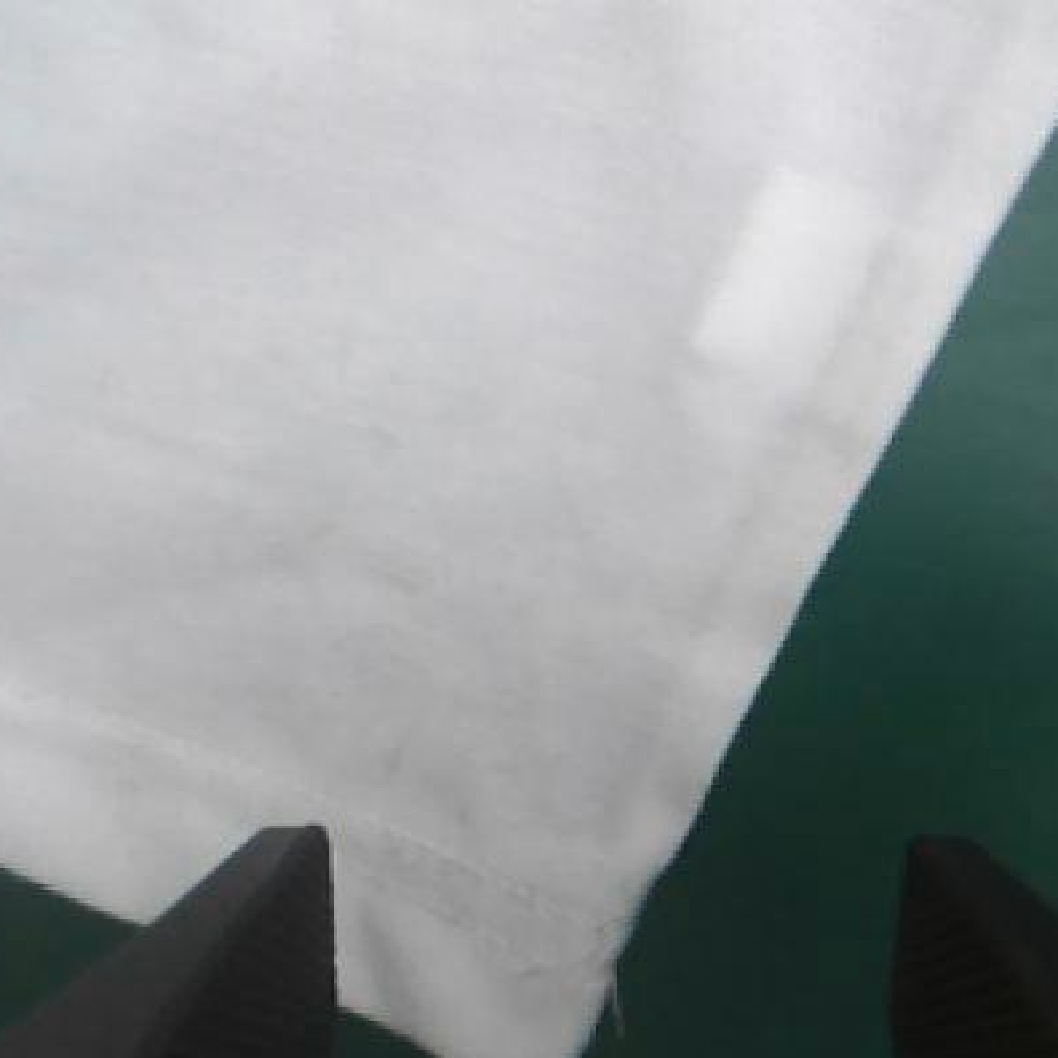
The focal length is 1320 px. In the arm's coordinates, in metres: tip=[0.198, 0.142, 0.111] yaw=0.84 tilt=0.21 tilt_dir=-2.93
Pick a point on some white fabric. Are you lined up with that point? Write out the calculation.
White fabric: at (340, 412)
Spot straight below the gripper: (652, 809)
Gap right in the picture ~ -0.034 m
Gap up in the picture ~ 0.044 m
Picture right, in the arm's axes = (cos(yaw), sin(yaw)) = (cos(0.84), sin(0.84)) = (0.667, 0.745)
Picture up, in the arm's axes = (-sin(yaw), cos(yaw)) = (-0.745, 0.667)
Move = gap right * picture right + gap up * picture up = -0.034 * (0.667, 0.745) + 0.044 * (-0.745, 0.667) = (-0.055, 0.004) m
Goal = tip + move = (0.198, 0.142) + (-0.055, 0.004) = (0.143, 0.146) m
Length of the move = sqrt((-0.055)**2 + 0.004**2) = 0.055 m
Lined up (within 0.02 m)? 0.055 >= 0.02, so no
